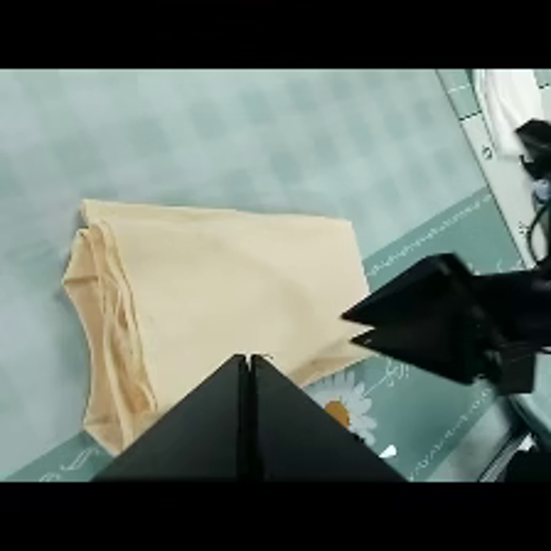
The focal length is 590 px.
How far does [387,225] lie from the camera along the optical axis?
0.752 meters

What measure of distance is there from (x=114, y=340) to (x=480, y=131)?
2.339 feet

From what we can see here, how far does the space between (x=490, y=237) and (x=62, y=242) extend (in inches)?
25.53

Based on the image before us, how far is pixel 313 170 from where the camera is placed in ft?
2.282

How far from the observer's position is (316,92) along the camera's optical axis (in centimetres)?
73.2

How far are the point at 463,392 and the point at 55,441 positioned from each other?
524 millimetres

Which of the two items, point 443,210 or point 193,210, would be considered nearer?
point 193,210

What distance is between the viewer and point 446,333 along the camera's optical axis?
431mm

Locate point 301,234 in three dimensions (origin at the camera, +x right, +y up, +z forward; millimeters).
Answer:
(50, 56, 659)

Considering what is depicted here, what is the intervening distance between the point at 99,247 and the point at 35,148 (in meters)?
0.098

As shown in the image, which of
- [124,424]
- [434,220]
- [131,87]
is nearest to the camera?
[124,424]

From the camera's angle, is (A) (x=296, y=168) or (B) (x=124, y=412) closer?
(B) (x=124, y=412)

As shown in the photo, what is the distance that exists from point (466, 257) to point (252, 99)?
1.273 feet

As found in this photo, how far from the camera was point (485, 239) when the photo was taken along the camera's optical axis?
88.1cm

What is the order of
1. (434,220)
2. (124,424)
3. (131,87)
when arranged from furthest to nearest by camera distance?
1. (434,220)
2. (131,87)
3. (124,424)

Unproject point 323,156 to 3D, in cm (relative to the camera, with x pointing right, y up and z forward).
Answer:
(8.1, 15.5, 71.2)

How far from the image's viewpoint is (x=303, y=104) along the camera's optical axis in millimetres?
714

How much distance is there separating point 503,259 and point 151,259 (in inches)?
23.14

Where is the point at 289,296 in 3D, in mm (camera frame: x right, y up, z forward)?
(34, -12, 628)

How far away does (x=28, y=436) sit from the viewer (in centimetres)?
44.4

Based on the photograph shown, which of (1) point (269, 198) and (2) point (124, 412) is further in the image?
(1) point (269, 198)

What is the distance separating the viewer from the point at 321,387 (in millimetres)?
626

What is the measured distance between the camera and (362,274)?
2.304 ft
